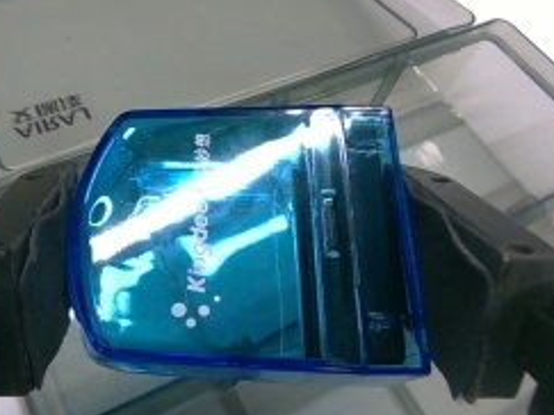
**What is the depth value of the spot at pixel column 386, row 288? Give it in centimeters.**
8.8 centimeters

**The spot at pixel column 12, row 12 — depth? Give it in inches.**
8.1 inches

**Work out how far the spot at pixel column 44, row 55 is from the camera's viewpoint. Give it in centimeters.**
19.7 centimeters

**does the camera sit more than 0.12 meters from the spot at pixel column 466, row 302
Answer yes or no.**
no

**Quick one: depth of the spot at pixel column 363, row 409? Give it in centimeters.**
15.5 centimeters

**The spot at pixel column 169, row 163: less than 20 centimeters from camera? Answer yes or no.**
yes

